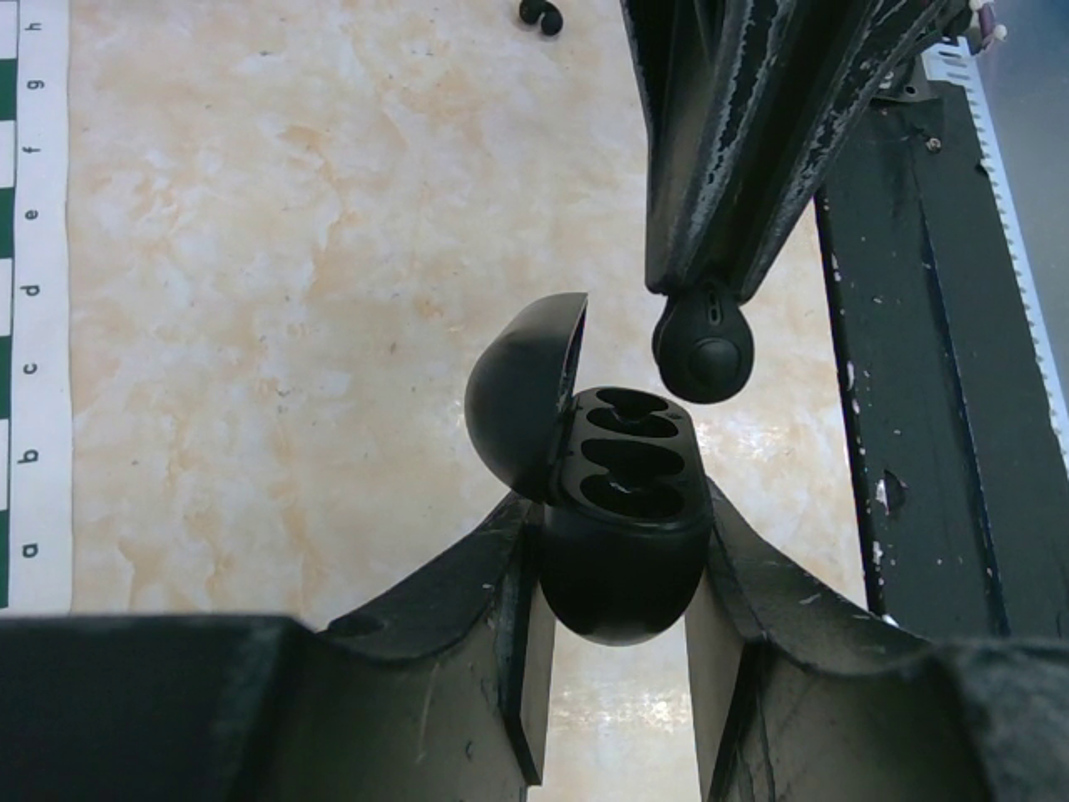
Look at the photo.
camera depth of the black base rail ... 0.38 meters
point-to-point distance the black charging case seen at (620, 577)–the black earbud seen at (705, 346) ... 0.04 meters
